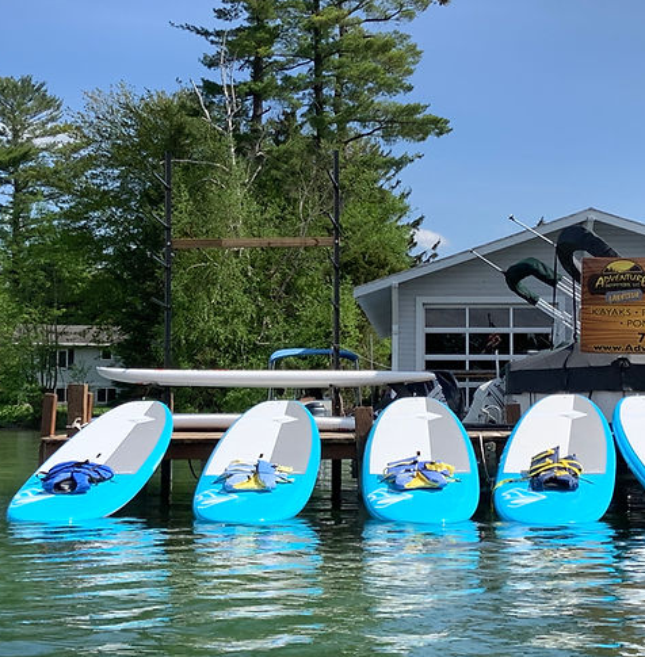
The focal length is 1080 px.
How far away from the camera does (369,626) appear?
6.97 metres

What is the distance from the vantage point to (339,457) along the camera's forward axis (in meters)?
13.8

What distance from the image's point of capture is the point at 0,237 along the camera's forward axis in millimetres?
50546

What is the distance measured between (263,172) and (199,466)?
17.8 meters

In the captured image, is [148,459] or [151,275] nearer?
[148,459]

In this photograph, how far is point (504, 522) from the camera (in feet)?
38.2

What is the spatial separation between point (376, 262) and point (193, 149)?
7.79 metres

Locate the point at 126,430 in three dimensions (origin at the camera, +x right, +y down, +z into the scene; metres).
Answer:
(-2.54, 1.32, 14.14)

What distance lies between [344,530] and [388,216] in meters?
33.9

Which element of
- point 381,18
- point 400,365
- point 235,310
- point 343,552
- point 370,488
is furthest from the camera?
point 381,18

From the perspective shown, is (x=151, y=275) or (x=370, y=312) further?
(x=151, y=275)

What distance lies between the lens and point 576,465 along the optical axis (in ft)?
40.2

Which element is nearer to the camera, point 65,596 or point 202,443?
point 65,596

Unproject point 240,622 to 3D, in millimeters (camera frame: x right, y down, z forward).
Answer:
(-536, 1924, 7086)

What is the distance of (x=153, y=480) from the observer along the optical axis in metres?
18.5

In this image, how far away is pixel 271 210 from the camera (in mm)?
34971

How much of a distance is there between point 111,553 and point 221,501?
6.89 ft

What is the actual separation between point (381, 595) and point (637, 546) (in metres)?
3.43

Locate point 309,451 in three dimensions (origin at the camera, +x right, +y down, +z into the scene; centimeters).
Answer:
(-16, 151, 1330)

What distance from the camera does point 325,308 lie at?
33.4 m

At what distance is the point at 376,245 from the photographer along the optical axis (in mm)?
40847

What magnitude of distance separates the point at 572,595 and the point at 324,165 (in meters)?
30.8

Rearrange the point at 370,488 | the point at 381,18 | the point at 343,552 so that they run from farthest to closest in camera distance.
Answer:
the point at 381,18
the point at 370,488
the point at 343,552
